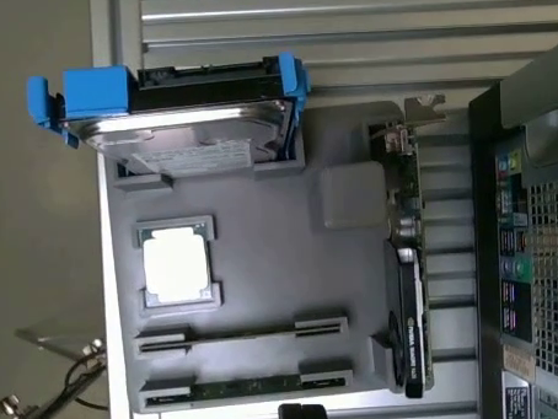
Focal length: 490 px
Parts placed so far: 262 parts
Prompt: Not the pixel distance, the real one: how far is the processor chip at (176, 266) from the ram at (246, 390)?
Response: Roughly 9.7 cm.

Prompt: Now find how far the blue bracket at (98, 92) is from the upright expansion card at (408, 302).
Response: Looks like 19.2 cm.

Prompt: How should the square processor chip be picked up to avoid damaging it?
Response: Gently, by its edges

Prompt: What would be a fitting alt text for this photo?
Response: Computer components sit in a grey holder beside an open computer case.

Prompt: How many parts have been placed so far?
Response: So far, 262 parts have been placed.

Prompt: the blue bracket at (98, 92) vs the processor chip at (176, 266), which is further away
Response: The farther one is the processor chip.

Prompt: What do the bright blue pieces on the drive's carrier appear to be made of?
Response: Plastic

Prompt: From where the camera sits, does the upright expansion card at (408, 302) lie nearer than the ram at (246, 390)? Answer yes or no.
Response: yes

